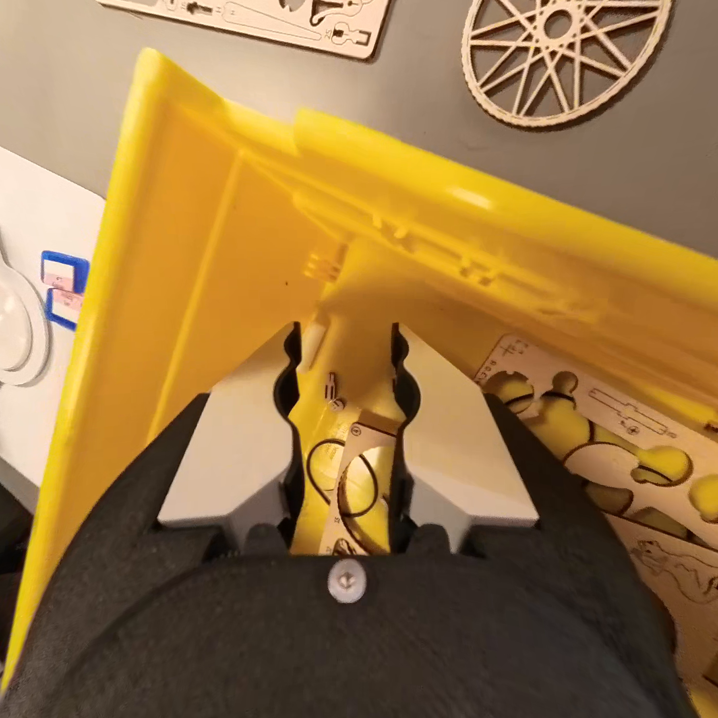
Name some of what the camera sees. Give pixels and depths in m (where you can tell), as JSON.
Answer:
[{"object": "loose wooden spoked wheel", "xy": [567, 40], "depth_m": 0.121}, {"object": "yellow bin", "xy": [224, 241], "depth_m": 0.095}, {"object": "part sheet", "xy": [249, 2], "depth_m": 0.150}, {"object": "black rubber ring", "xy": [324, 470]}]

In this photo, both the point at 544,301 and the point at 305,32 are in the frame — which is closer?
the point at 544,301

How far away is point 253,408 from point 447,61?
0.519 ft

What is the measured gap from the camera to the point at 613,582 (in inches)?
2.15

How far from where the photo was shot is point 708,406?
11.7 cm

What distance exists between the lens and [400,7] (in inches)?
5.38

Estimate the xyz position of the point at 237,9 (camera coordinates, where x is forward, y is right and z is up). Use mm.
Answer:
(152, -58, 164)

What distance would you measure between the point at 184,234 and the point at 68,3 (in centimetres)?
22.8

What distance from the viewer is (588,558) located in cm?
5.8

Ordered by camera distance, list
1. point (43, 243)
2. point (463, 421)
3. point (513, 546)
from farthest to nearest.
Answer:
point (43, 243)
point (463, 421)
point (513, 546)

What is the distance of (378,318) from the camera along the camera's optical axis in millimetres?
155

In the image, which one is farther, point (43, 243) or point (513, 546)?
point (43, 243)

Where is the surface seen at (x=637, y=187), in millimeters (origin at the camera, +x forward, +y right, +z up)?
(125, 104, 64)

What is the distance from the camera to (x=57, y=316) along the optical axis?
210mm

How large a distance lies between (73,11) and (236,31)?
0.369ft

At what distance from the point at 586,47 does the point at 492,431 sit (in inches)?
5.78

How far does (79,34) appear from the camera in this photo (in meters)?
0.181

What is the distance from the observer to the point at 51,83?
7.53 inches
